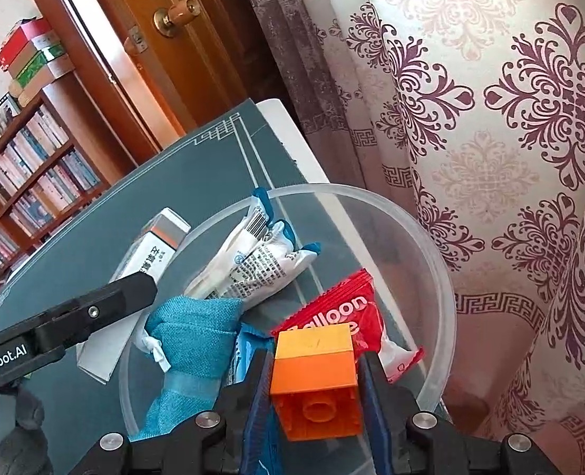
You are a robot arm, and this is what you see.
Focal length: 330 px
1. What's the depth of the white wipes packet at (x=255, y=259) in this frame in cm? Round it.
~20 cm
2. Identify the one closer to the camera: the wooden door at (x=165, y=22) or the box at (x=155, y=244).
the box
3. Which sits closer to the camera, the spot at pixel (x=298, y=171) or the red balloon glue sachet at (x=355, y=307), in this frame?
the red balloon glue sachet at (x=355, y=307)
4. what is distance of the spot at pixel (x=566, y=150) to the camera
Answer in cm. Round it.
~18 cm
5. How much larger is the depth of the spot at pixel (x=254, y=80) than that of the teal cloth at (x=192, y=338) in cm? Round it.
~65 cm
6. If I'm looking through this camera, how far away is the spot at pixel (x=271, y=283) in cm? Round it.
~20 cm
7. From this vantage point, how far off is the spot at pixel (x=389, y=187) in cm? Round it.
~63 cm
